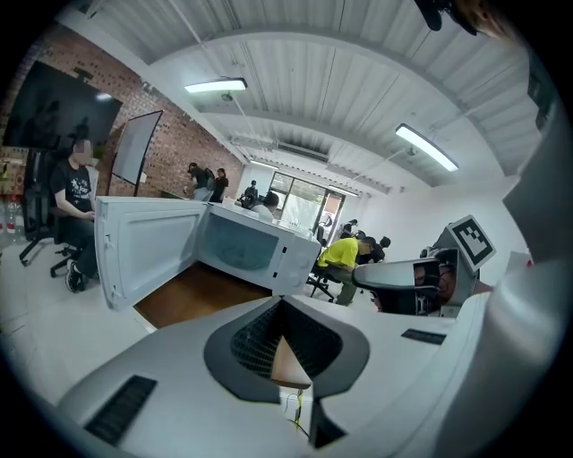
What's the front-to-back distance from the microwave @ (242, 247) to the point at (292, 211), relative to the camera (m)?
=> 4.50 m
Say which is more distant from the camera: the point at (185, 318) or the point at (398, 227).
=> The point at (398, 227)
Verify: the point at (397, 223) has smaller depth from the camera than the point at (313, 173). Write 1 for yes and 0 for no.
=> 1
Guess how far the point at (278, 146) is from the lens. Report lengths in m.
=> 3.40 m
